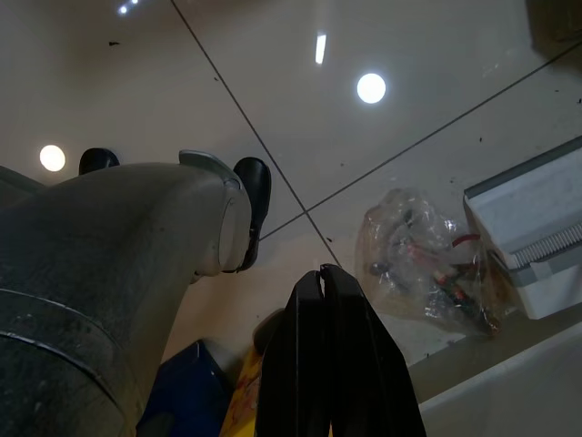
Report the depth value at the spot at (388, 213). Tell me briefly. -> 24 inches from the camera.
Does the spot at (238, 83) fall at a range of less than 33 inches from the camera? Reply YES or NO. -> YES
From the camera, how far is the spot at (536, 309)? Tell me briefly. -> About 22 inches.
